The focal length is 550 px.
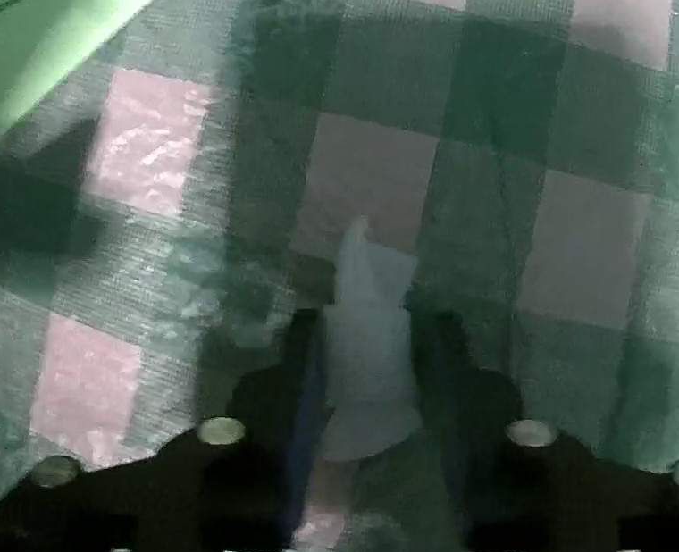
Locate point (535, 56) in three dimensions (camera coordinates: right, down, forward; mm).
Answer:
(49, -54, 124)

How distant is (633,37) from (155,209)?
0.134 meters

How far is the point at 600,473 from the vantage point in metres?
0.072

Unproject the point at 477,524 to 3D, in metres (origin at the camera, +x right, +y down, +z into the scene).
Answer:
(0.018, 0.035, 0.069)

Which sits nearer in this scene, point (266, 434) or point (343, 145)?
point (266, 434)

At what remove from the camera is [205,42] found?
0.132 meters

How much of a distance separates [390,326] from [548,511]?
63 millimetres

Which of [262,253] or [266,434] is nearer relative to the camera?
[266,434]

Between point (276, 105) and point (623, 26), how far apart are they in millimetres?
94

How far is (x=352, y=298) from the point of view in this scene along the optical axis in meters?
0.125

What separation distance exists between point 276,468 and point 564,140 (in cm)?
10.1

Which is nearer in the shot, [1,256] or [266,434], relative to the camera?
[266,434]

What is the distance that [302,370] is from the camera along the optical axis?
0.331ft

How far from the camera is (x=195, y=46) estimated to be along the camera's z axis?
0.132m

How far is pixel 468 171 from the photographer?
0.128 m

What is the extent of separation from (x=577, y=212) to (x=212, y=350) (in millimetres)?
96

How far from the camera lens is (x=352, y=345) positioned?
122 mm

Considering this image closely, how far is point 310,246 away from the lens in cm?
13.2

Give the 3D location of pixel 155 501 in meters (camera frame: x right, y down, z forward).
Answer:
(-0.025, 0.032, 0.069)

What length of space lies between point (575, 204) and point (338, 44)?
72 millimetres

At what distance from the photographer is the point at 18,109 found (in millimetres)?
134
